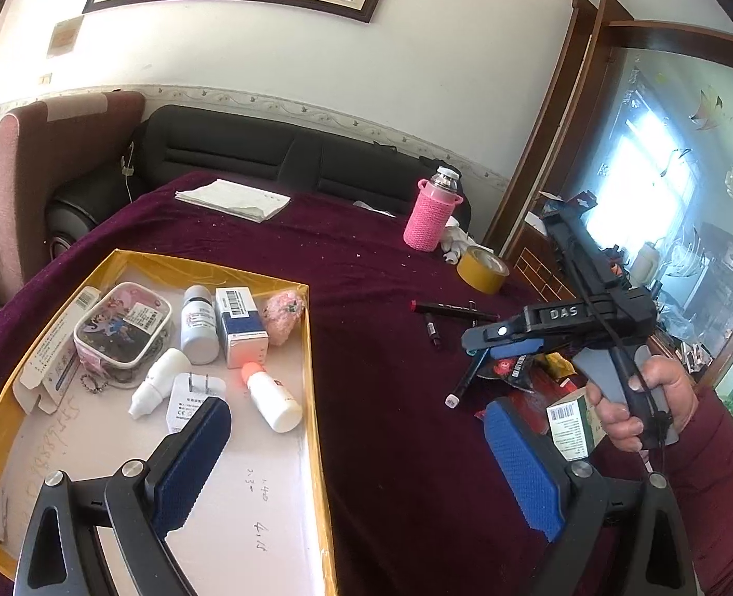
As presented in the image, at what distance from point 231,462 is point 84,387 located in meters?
0.133

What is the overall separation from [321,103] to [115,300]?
1636mm

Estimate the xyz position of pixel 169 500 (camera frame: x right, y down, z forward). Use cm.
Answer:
(-5.0, 5.1, 5.7)

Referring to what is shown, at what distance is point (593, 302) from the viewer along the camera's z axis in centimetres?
20.9

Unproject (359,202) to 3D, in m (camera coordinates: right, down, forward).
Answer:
(-0.029, -0.438, 1.416)

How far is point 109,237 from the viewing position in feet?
1.029

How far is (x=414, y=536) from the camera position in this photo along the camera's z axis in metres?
0.177

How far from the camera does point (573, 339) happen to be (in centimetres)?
21.2

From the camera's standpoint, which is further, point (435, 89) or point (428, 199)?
point (435, 89)

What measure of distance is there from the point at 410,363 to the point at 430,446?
0.351ft

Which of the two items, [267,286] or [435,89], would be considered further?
[435,89]

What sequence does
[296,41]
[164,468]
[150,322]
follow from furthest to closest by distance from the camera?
[296,41], [150,322], [164,468]

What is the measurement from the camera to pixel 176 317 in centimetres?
26.5

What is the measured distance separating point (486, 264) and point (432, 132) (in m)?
1.359

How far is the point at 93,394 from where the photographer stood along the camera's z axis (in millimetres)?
166

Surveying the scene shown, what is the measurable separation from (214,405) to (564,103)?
204.5cm

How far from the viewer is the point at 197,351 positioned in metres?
0.228

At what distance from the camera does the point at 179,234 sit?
404mm

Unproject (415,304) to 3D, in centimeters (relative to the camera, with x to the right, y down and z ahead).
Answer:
(6.9, 0.9, 44.7)

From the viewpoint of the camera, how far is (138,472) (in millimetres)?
58

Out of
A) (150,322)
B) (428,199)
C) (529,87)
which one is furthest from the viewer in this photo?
(529,87)

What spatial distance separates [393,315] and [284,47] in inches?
64.66

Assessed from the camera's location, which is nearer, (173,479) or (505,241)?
(173,479)
